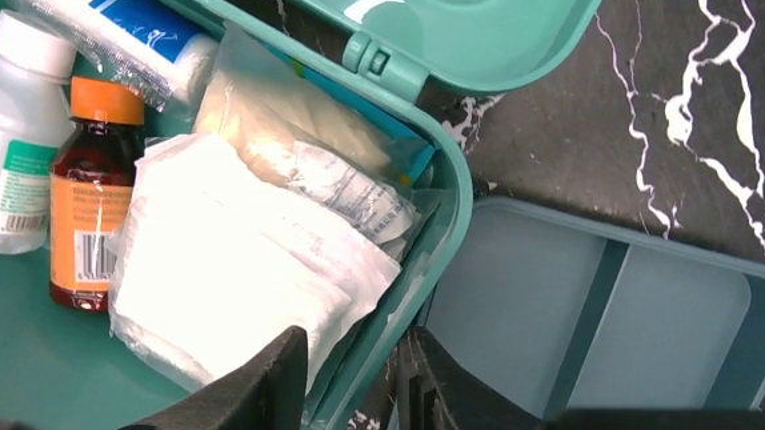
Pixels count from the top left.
**Gust hitting the white bottle at (x=12, y=121) on its outward-facing side: would it move left or right in the photo?
(A) left
(B) right**
B

**A gripper heading camera-right to come level with the orange-capped bottle at (x=92, y=171) halts here. Which error is this, overshot or stopped short?
(A) stopped short
(B) overshot**
B

**Which edge of the image, left or right, is the gripper closer to than the orange-capped bottle at (x=92, y=171) is?
(A) left
(B) right**
B

**On which side of the white bottle at (x=12, y=121), right or left as the camera sees it, should a brace go so it doesn't tip when the gripper pushes it sideways?
(A) right
(B) left**
B

